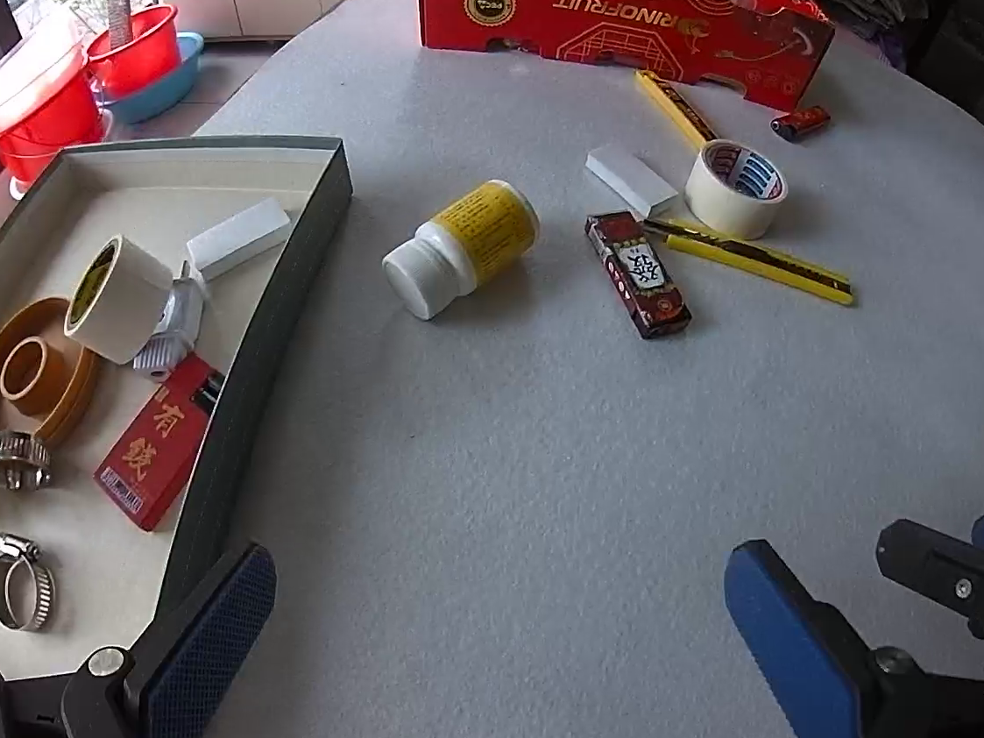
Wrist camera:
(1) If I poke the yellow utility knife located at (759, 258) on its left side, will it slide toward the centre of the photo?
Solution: no
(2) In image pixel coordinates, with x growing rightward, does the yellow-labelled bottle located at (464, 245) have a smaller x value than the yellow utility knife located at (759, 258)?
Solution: yes
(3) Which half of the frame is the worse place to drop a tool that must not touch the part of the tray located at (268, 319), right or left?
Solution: left
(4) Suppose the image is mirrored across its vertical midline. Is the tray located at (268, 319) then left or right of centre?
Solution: right
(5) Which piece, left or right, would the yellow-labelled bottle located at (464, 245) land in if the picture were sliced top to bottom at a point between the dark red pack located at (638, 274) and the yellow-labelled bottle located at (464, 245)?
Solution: left
